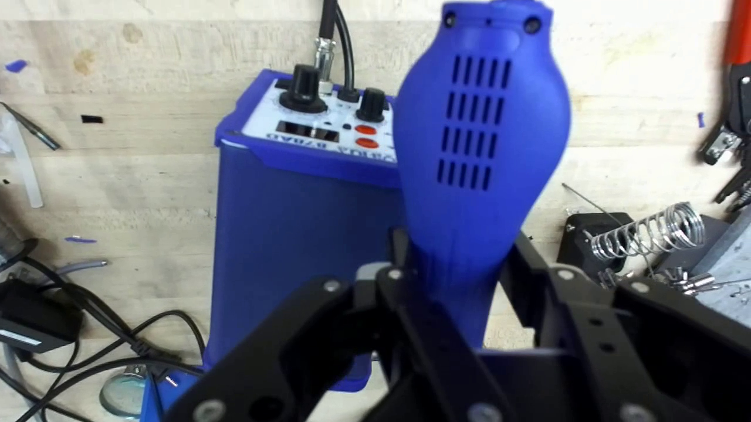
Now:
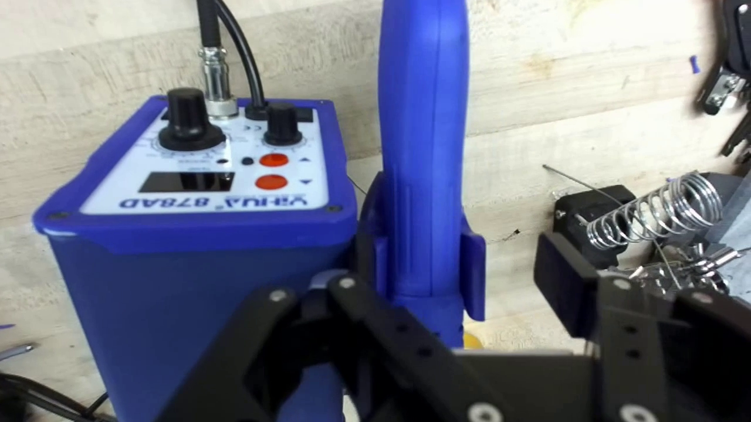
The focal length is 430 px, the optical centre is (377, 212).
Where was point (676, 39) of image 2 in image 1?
[688, 96]
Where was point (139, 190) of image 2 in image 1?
[275, 129]
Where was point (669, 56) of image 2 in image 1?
[680, 109]
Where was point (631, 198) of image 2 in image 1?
[631, 221]
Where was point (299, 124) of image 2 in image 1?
[383, 108]
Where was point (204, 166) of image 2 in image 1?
[316, 123]
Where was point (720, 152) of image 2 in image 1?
[714, 199]
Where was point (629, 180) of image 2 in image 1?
[633, 210]
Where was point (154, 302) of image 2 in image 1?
[278, 209]
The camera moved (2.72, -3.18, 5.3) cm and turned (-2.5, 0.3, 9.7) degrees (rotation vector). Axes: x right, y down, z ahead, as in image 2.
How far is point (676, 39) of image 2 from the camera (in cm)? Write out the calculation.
In image 1: (688, 96)
Lens distortion: small
Corrected for the turn = (688, 96) rotated by (2.5, -0.3, -9.7) degrees = (664, 25)
Shift in y = 25 − 39 = -14 px
Pixels from centre = 25 − 212 = -187 px
Depth = (focal length × move down − pixels from centre × move ahead) ÷ shift = (430 × (-3.18) − (-187) × 5.3) ÷ (-14) = (-1367.4 − (-991.1)) ÷ (-14) = -376.3 ÷ (-14) = 26.9 cm
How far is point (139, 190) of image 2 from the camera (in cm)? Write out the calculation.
In image 1: (275, 129)
Lens distortion: small
Corrected for the turn = (275, 129) rotated by (2.5, -0.3, -9.7) degrees = (257, 128)
Shift in x = 257 − 139 = 118 px
Pixels from centre = 257 − 377 = -120 px
Depth = (focal length × move right − pixels from centre × move ahead) ÷ shift = (430 × 2.72 − (-120) × 5.3) ÷ 118 = (1169.6 − (-636)) ÷ 118 = 1805.6 ÷ 118 = 15.3 cm
